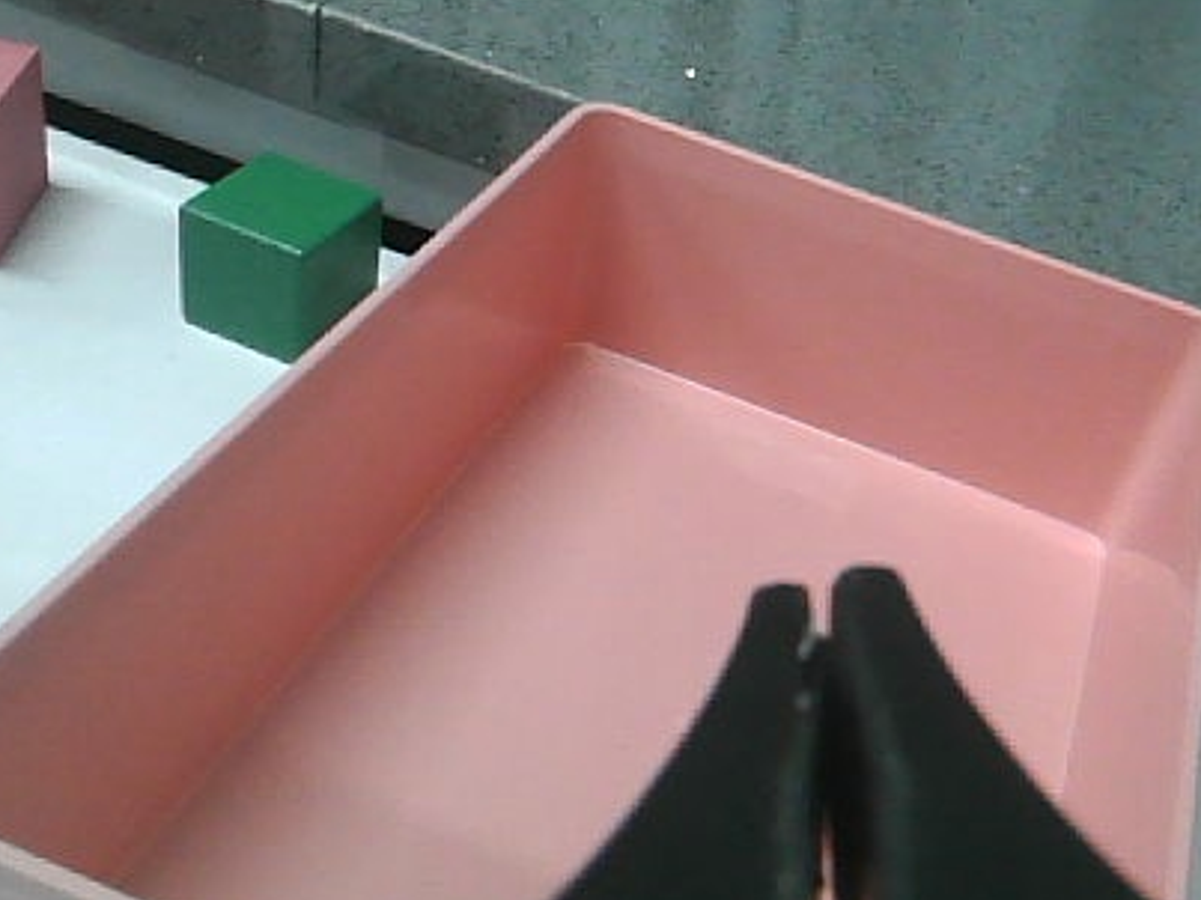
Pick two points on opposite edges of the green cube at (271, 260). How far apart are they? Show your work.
True size ≈ 6.6 cm
Edge pixels: (240, 340), (308, 168)
Size in the image = √((308 - 240)² + (340 - 168)²) = 185 px
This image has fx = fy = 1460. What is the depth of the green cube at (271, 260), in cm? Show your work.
Distance = focal length × true size / size in the image = 1460 × 6.6 / 185 = 52.1 cm
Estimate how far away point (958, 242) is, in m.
0.498
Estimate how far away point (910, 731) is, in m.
0.087
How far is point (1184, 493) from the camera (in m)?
0.451
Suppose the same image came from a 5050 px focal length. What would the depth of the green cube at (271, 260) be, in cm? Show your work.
Distance = focal length × true size / size in the image = 5050 × 6.6 / 185 = 180.2 cm
